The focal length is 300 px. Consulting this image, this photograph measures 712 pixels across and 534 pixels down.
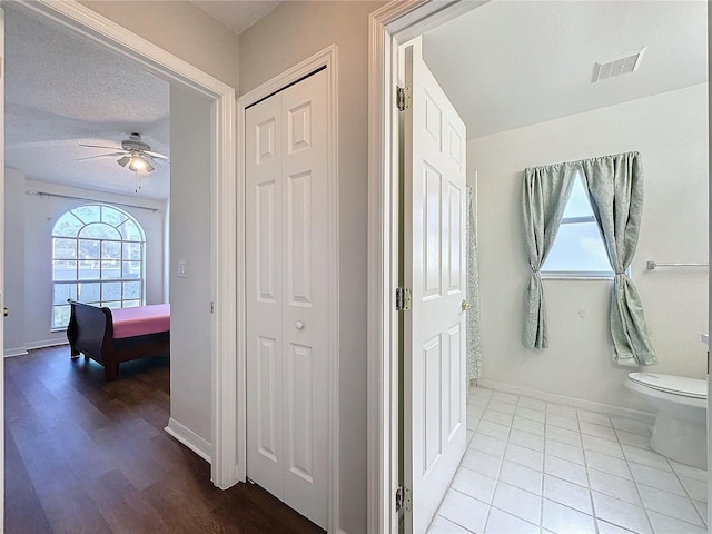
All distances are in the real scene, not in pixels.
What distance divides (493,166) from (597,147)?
0.76 meters

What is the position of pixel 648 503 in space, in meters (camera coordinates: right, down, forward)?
(1.43, 1.16, 1.46)

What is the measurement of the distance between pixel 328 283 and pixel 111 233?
593 cm

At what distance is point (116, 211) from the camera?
17.7 feet

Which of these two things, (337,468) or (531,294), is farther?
(531,294)

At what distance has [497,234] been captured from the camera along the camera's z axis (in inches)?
110

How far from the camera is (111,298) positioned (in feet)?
17.6

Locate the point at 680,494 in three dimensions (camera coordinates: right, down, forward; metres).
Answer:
(1.64, 1.15, 1.51)

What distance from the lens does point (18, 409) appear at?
2439 mm

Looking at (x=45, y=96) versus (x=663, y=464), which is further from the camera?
(x=45, y=96)

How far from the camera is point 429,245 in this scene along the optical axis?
1342 millimetres

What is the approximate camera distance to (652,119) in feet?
7.21

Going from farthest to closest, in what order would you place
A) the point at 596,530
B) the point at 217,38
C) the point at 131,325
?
the point at 131,325, the point at 217,38, the point at 596,530

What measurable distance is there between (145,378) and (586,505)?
3805 millimetres

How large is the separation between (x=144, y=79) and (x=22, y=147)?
250 cm

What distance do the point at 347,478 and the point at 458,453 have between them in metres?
0.85

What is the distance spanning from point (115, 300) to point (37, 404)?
10.9 ft

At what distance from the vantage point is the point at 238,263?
1.60 metres

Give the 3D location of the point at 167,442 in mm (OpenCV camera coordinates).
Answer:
(-1267, 1178, 2010)

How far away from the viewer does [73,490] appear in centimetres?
157

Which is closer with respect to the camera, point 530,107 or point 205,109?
point 205,109

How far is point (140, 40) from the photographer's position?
127 centimetres

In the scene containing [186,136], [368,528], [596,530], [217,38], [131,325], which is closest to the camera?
[368,528]
